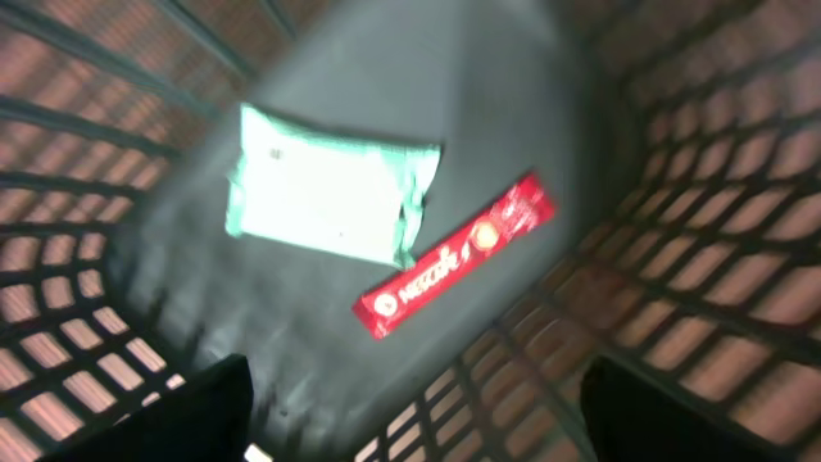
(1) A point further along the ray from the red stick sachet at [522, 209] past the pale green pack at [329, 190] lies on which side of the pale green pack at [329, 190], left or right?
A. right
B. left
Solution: B
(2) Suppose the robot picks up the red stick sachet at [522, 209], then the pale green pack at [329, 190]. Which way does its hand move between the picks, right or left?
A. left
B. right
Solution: A
